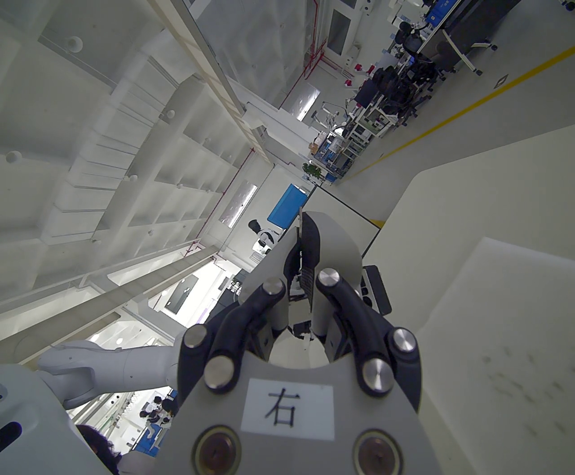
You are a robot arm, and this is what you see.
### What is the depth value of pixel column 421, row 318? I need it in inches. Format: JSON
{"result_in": 11.9}

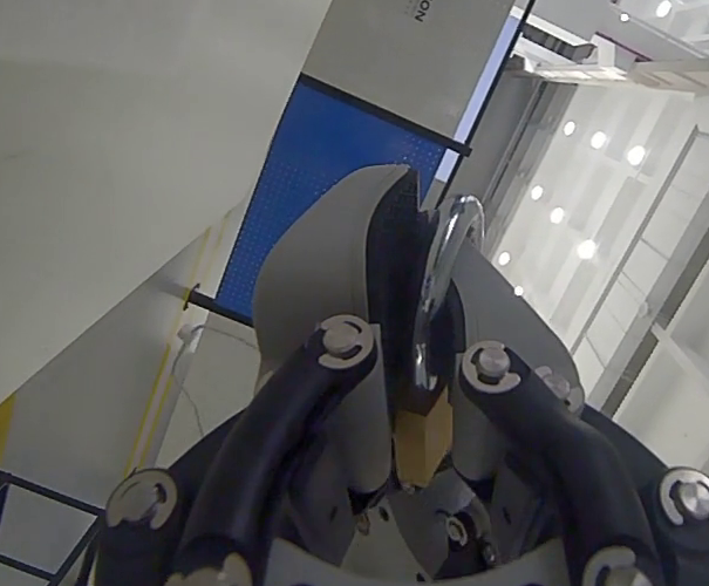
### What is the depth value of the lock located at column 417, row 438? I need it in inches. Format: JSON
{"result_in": 5.0}

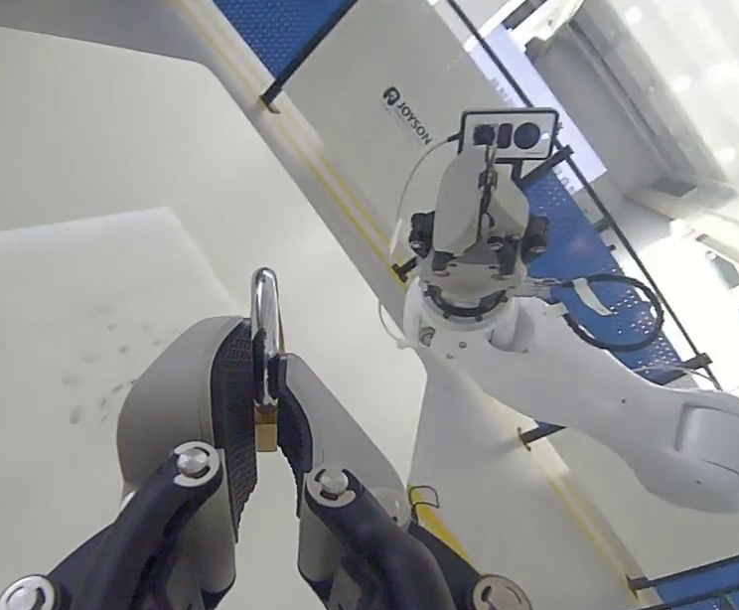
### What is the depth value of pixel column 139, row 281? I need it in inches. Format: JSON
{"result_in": 13.3}

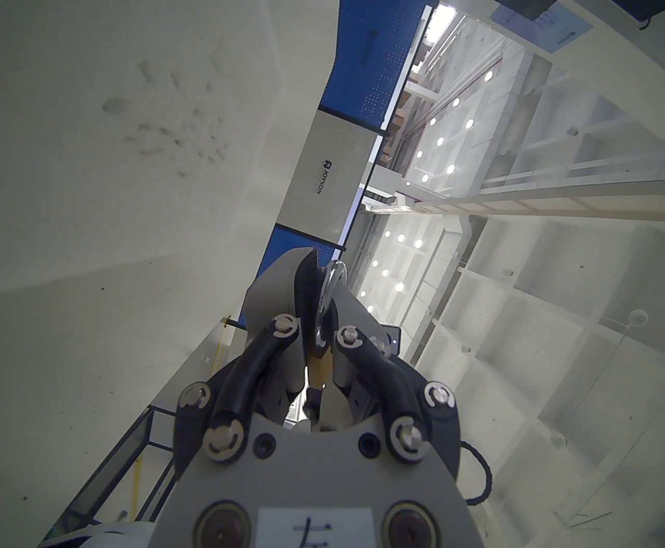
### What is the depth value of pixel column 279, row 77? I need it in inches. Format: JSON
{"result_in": 9.8}

